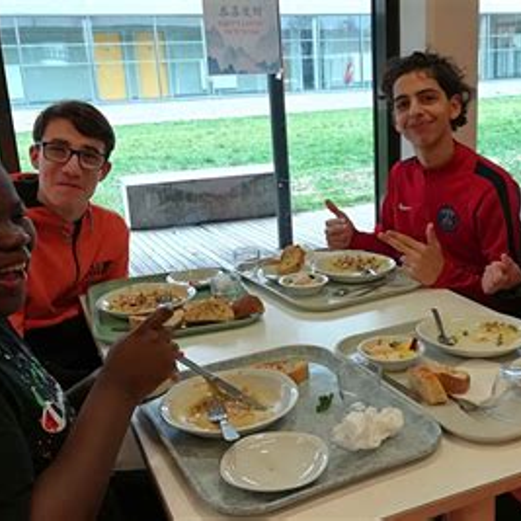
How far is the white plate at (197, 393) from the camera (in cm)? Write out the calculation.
Edge pixels: (159, 410), (299, 394)
Physical size ≈ 24.5 cm
Size in the image = √((299 − 159)² + (410 − 394)²) = 141 px
Focal length ≈ 650 px
Depth = focal length × physical size ÷ size in the image = 650 × 24.5 ÷ 141 = 112.9 cm
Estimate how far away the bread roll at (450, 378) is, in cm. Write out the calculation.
Edge pixels: (435, 376), (469, 376)
Physical size ≈ 5.9 cm
Size in the image = 469 − 435 = 34 px
Depth = focal length × physical size ÷ size in the image = 650 × 5.9 ÷ 34 = 112.8 cm
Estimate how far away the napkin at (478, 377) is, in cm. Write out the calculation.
Edge pixels: (455, 367), (501, 367)
Physical size ≈ 8.5 cm
Size in the image = 501 − 455 = 46 px
Depth = focal length × physical size ÷ size in the image = 650 × 8.5 ÷ 46 = 120.1 cm
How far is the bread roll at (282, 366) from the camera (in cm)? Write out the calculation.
Edge pixels: (262, 362), (305, 381)
Physical size ≈ 9.0 cm
Size in the image = √((305 − 262)² + (381 − 362)²) = 47 px
Depth = focal length × physical size ÷ size in the image = 650 × 9.0 ÷ 47 = 124.5 cm
